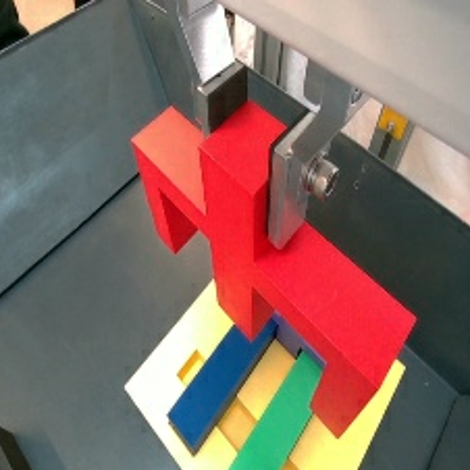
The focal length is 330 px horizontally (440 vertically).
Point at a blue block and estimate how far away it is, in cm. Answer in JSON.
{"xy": [223, 375], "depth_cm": 34.3}
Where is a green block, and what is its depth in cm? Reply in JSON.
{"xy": [277, 427], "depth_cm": 32.1}
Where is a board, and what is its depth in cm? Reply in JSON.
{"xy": [167, 371], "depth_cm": 37.3}
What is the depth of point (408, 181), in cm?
32.6
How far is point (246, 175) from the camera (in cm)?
12.4
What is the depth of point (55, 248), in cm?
50.7
